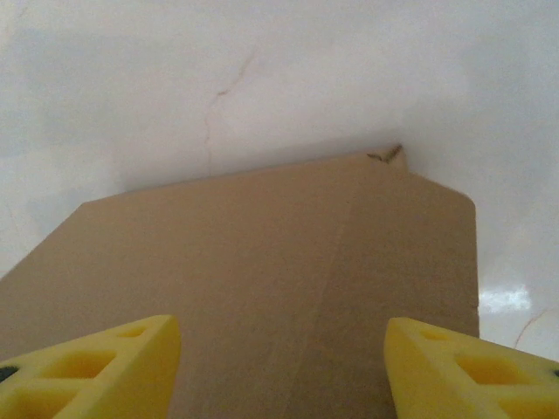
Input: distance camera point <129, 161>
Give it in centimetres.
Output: 33.8
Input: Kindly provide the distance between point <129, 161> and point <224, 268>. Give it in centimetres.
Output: 23.3
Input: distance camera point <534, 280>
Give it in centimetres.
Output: 20.0
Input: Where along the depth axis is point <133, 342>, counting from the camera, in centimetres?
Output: 7.4
